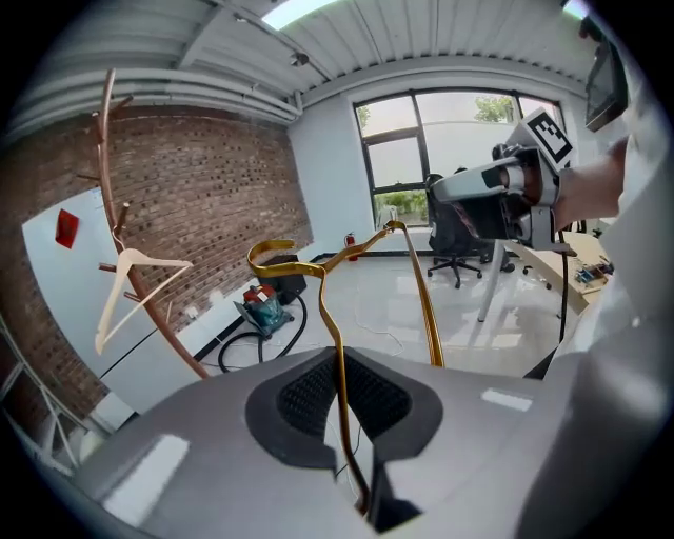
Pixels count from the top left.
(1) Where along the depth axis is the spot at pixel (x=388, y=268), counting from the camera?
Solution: about 2.13 m
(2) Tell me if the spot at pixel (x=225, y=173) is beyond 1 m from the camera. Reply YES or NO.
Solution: YES
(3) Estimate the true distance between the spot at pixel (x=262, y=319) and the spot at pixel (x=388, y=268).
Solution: about 1.66 m
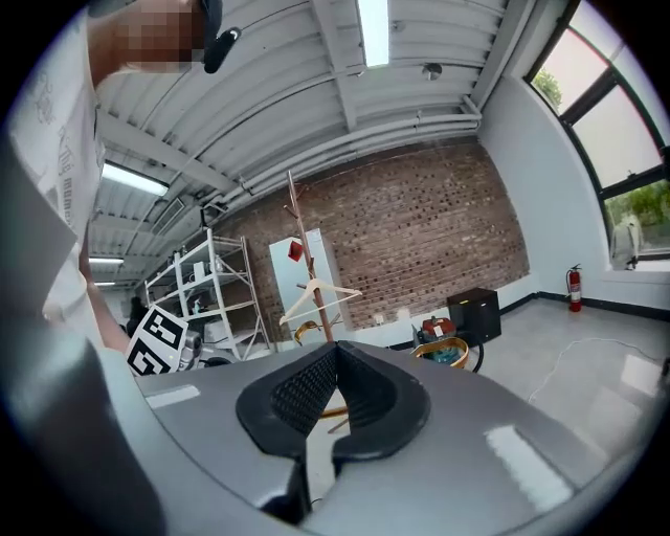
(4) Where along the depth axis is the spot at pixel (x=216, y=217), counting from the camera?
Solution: about 2.22 m
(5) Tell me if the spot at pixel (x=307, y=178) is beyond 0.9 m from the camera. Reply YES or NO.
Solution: YES
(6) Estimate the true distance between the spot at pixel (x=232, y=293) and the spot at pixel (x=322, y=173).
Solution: about 2.27 m
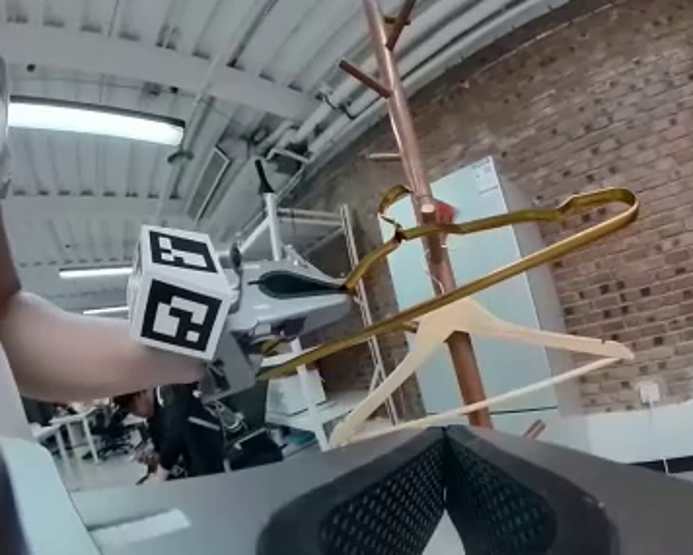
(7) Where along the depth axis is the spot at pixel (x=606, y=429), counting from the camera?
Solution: about 0.93 m
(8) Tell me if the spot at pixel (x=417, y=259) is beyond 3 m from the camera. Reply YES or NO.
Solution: NO
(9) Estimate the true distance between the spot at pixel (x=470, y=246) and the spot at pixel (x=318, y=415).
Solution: about 1.33 m
